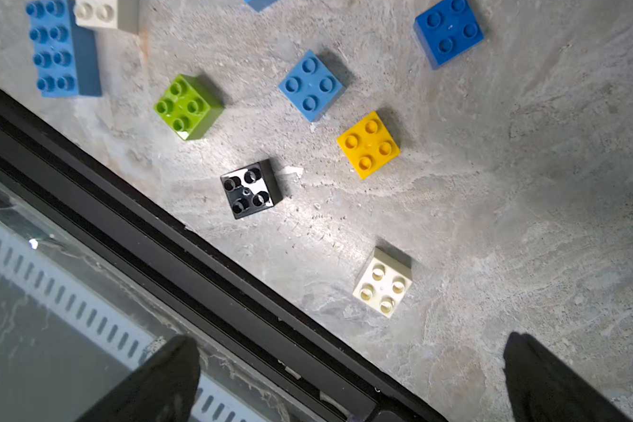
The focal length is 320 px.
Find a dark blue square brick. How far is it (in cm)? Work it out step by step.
Location: (446, 26)
Opposite edges: (433, 6), (461, 52)
Apparent size = √((461 − 433)² + (52 − 6)²) = 54 px
Real size ≈ 3.2 cm
Distance from the camera = focal length × real size / apparent size = 320 × 3.2 / 54 = 19.0 cm
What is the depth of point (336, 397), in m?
0.261
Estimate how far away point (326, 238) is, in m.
0.247
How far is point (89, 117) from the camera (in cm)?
25.1
